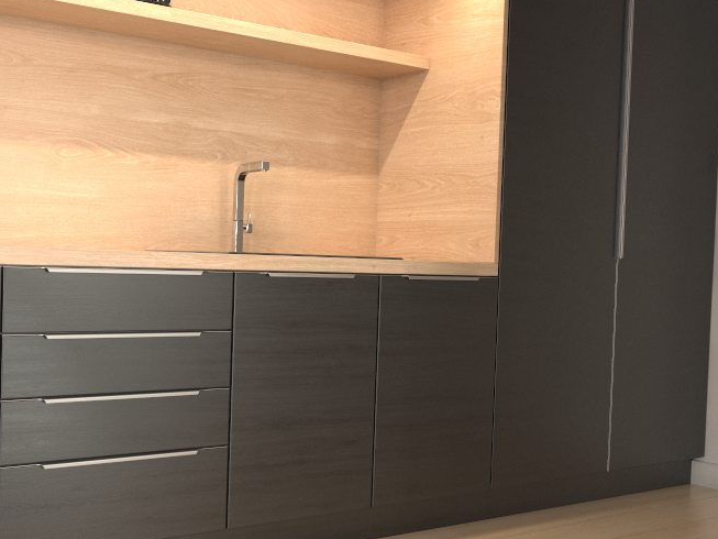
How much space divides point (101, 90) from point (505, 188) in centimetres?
131

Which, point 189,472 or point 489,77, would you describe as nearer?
point 189,472

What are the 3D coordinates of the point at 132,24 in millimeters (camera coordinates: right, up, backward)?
(-664, 718, -2836)

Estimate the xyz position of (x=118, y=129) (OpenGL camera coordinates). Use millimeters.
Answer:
(-743, 433, -2974)

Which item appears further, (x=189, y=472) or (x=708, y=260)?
(x=708, y=260)

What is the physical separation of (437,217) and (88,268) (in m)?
1.44

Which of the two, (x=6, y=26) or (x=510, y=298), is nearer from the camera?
(x=6, y=26)

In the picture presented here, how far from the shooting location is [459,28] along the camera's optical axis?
3325 millimetres

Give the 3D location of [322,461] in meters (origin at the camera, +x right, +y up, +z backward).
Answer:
(-0.10, -0.55, -2.76)

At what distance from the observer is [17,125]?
9.10 feet

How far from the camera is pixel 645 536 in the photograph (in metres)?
3.15

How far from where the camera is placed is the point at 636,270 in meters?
3.63

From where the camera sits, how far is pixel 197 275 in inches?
98.0

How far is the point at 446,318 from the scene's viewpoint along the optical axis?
3048 millimetres

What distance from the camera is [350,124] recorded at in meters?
3.54

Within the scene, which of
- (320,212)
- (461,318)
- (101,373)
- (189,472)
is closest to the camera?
(101,373)

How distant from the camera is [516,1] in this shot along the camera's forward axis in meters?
3.20

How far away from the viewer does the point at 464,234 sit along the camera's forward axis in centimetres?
328

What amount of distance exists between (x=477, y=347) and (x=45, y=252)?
4.79ft

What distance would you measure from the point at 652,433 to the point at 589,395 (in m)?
0.41

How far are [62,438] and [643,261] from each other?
2.27m

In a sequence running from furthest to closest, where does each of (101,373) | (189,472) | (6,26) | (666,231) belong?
(666,231) > (6,26) > (189,472) > (101,373)

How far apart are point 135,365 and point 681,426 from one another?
91.8 inches
